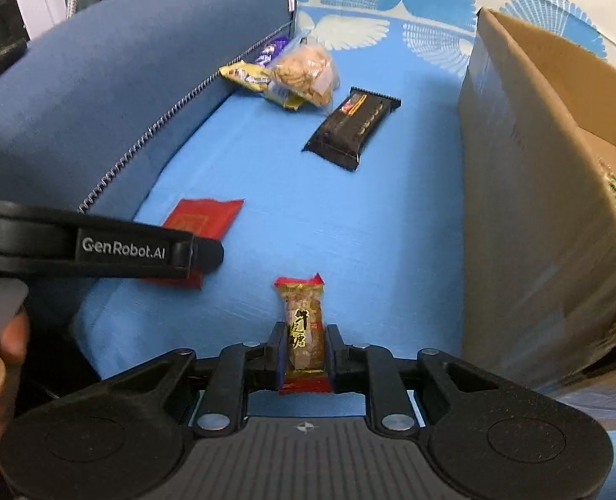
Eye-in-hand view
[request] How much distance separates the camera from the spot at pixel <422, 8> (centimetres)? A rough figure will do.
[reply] Maybe 40 centimetres.
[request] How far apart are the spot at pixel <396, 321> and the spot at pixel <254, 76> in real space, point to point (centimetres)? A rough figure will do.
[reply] They're about 30 centimetres apart.
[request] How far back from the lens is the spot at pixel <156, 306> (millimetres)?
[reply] I'd say 186 millimetres.
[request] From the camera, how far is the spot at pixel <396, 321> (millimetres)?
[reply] Looks like 177 millimetres.
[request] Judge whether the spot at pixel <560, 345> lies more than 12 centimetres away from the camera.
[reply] nope
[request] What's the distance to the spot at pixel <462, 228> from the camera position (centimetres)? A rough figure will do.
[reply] 21 centimetres, roughly.
